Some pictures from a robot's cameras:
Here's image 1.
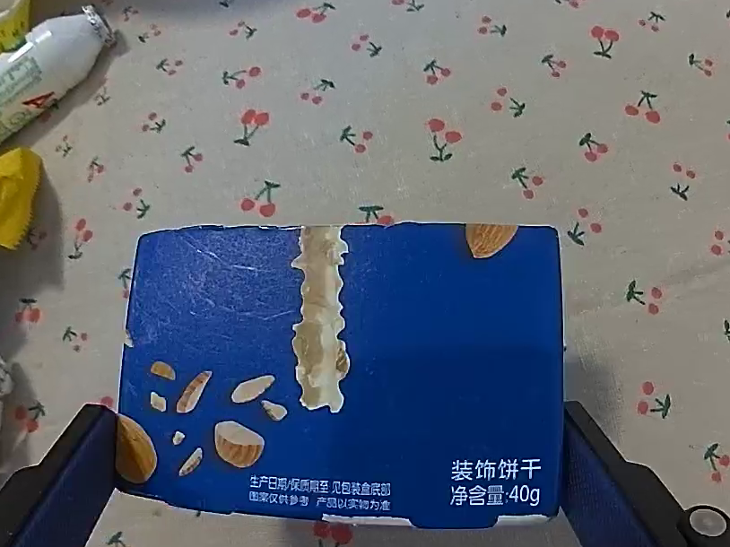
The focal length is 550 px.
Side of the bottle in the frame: left.
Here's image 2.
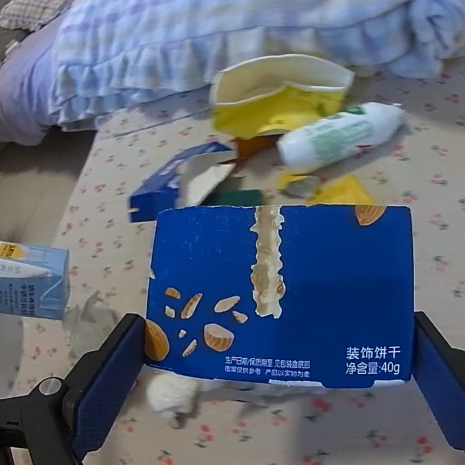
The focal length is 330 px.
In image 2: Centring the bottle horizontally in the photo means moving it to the left.
